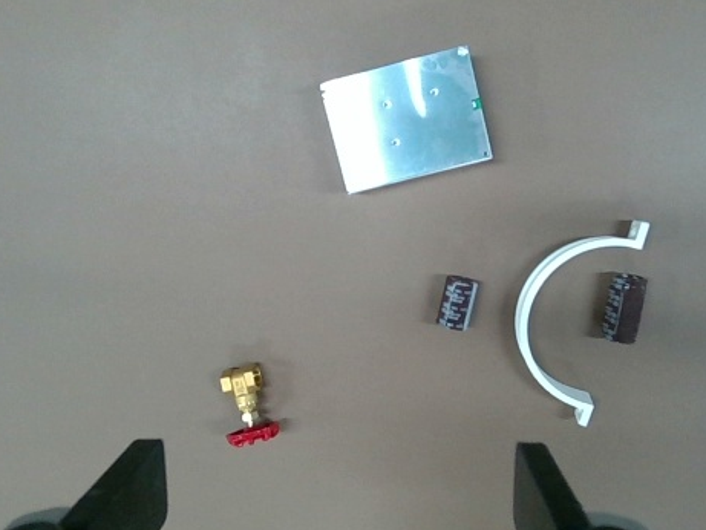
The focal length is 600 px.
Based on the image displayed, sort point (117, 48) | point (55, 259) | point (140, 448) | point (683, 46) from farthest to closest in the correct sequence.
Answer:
point (55, 259) > point (117, 48) > point (683, 46) > point (140, 448)

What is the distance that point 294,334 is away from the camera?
594mm

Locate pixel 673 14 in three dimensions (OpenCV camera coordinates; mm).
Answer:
(284, -222, 506)

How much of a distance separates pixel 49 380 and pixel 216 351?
182mm

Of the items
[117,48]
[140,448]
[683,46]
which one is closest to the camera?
[140,448]

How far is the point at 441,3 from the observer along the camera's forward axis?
0.525m

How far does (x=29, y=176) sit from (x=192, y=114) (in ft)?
0.580

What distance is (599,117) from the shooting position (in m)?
0.528

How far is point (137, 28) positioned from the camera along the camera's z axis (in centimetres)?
55.6

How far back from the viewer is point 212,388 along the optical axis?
0.613m

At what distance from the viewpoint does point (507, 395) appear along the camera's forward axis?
0.583 m

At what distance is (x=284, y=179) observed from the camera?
0.568 meters

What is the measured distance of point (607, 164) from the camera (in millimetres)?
535

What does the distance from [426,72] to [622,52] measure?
0.599 feet

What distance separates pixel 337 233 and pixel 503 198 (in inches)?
6.30

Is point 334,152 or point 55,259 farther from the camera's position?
point 55,259

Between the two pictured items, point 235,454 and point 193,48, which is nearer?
point 193,48

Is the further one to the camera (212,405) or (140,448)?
(212,405)

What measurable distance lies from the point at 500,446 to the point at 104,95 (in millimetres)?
516

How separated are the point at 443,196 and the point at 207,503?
0.403 meters

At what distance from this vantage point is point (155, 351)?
612mm

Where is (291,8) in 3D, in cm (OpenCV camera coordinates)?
(-5.6, -23.5, 53.9)

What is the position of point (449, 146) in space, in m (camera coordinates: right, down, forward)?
(0.084, -0.103, 0.509)
